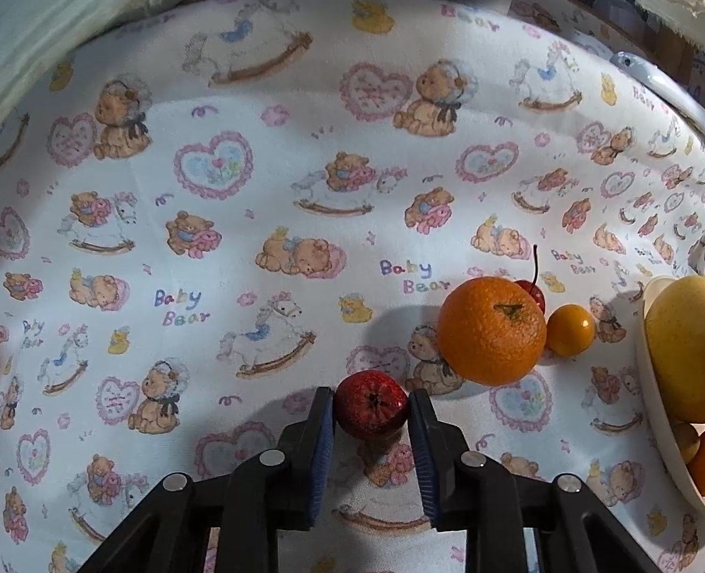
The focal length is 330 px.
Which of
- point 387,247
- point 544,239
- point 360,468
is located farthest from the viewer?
point 544,239

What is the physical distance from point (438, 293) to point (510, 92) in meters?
0.113

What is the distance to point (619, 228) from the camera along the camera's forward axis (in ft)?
0.740

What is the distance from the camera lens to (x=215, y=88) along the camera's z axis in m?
0.100

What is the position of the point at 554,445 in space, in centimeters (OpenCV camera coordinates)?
(9.4, 7.3, 11.7)

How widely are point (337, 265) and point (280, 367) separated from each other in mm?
67

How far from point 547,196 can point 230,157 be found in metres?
0.195

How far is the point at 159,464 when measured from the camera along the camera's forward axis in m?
0.106

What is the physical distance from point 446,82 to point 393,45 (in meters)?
0.028

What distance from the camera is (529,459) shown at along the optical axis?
0.114 meters

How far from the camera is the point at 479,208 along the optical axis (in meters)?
0.189

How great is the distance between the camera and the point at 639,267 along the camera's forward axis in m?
0.210

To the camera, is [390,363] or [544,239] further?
[544,239]

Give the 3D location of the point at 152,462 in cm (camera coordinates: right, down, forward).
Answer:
(-8.8, 7.3, 10.6)

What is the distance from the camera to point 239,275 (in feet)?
0.568

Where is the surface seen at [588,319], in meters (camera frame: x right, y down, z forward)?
(0.124, 0.015, 0.137)

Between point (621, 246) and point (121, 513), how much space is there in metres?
0.406

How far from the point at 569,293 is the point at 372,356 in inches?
5.58

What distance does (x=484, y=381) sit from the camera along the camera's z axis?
0.123m

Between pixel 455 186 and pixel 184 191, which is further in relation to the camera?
pixel 455 186

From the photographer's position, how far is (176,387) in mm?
131

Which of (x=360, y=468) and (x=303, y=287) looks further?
(x=303, y=287)

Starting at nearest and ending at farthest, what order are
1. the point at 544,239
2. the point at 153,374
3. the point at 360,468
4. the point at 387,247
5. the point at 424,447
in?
the point at 424,447
the point at 360,468
the point at 153,374
the point at 387,247
the point at 544,239
